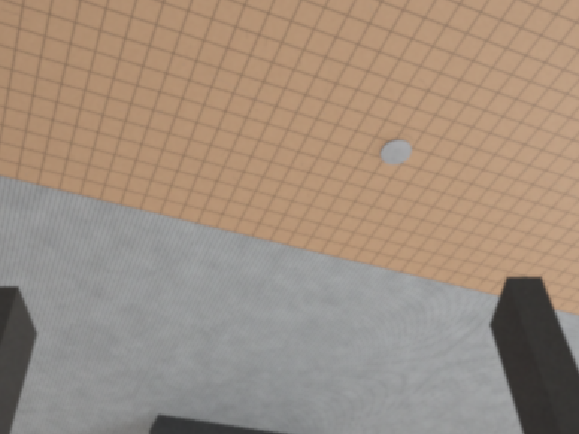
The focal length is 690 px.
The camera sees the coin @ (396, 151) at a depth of 18.0 in.
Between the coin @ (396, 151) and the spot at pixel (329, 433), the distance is 82.0 in.
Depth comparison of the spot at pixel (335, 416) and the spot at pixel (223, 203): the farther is the spot at pixel (335, 416).
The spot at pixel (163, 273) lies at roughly 68.6 in from the camera.
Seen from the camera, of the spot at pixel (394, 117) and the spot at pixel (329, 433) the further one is the spot at pixel (329, 433).
